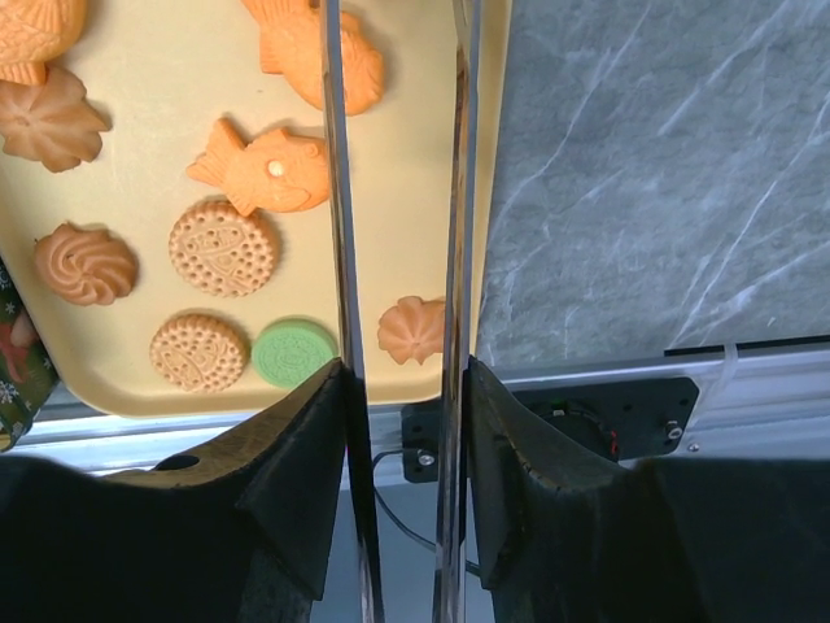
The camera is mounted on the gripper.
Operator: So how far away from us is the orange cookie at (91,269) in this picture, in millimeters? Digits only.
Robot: 232
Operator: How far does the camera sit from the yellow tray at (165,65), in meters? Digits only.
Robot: 0.200
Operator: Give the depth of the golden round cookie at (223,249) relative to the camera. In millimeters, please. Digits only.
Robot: 237
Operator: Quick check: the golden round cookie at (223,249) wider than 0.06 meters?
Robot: No.
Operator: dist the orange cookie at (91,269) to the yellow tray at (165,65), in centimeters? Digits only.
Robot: 9.8
